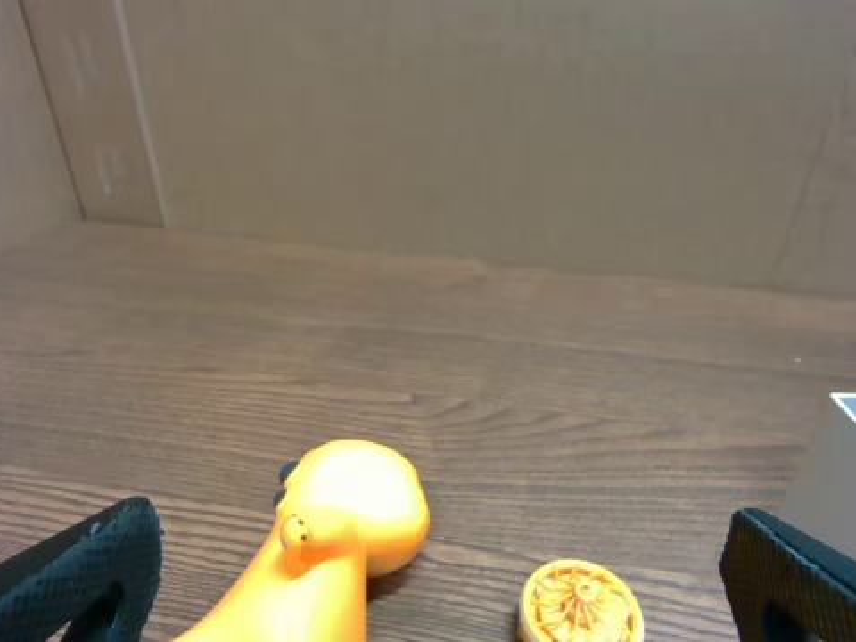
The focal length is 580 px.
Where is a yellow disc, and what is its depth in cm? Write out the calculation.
Position in the image: (576, 600)
Endpoints: (521, 600), (635, 600)
Span in pixels = 635 - 521 = 114 px
Real span: about 4.9 cm
Distance from the camera = focal length * real span / span in pixels = 580 * 4.9 / 114 = 24.9 cm
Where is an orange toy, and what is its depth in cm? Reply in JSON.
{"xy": [350, 525], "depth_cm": 23.1}
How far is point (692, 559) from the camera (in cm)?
29.7
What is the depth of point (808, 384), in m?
0.441
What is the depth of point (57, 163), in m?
0.640
